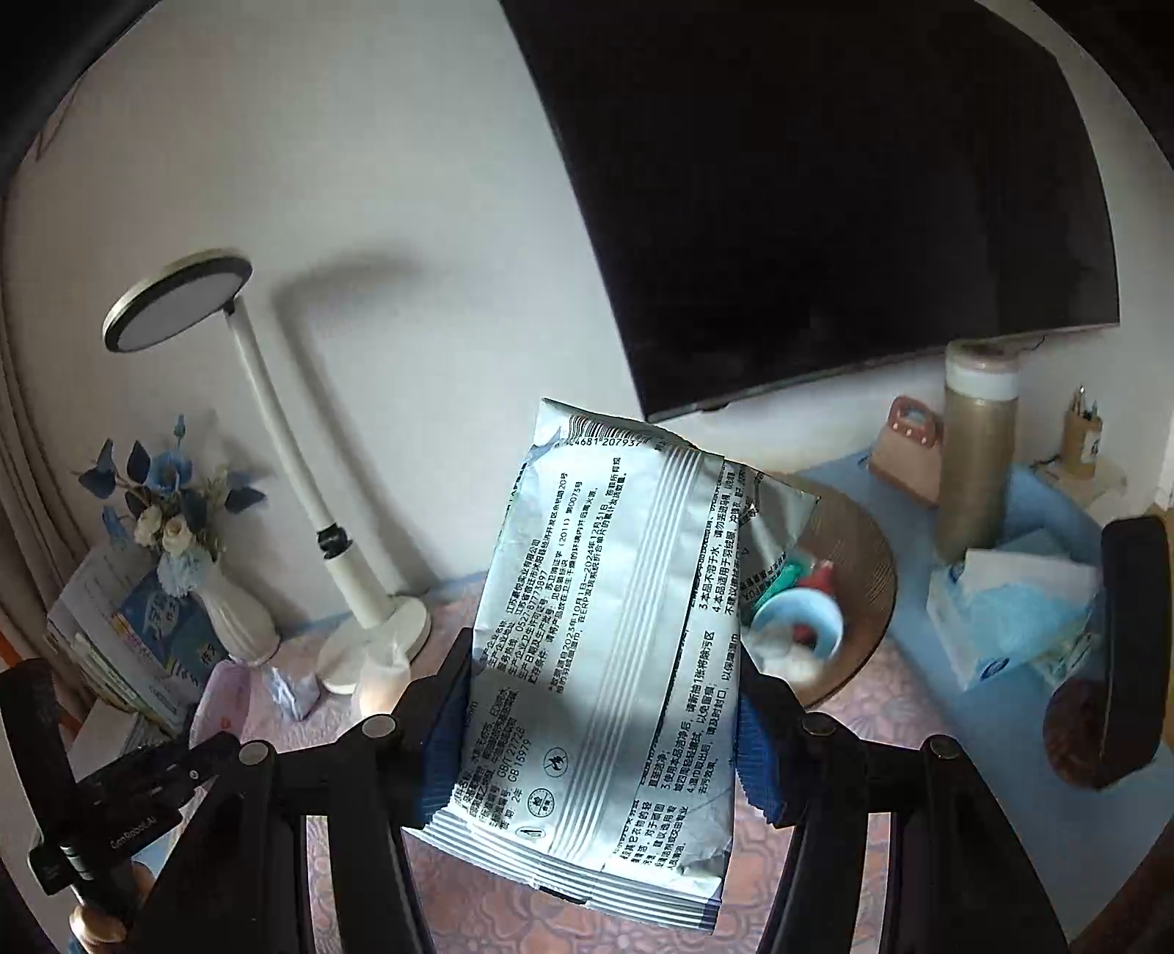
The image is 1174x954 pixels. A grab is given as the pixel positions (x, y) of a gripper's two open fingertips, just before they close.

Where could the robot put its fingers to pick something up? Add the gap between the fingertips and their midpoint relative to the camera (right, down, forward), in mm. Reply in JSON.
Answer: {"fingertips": [[277, 714], [299, 674]], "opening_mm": 58, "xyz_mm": [-336, 192, 392]}

